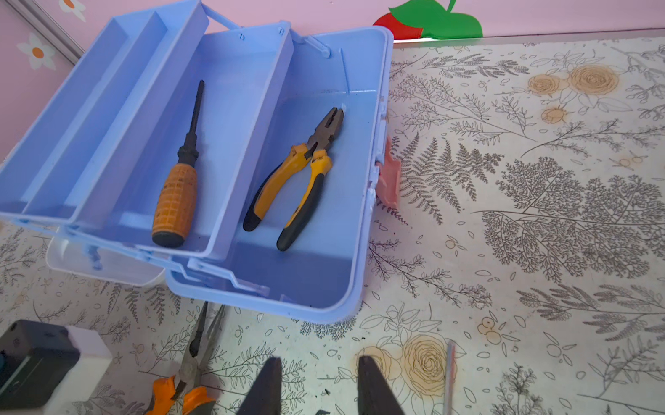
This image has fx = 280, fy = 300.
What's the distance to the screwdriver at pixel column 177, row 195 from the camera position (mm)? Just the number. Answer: 208
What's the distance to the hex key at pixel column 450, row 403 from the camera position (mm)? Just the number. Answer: 202
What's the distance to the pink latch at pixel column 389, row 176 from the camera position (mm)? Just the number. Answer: 277
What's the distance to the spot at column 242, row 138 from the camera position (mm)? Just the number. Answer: 250
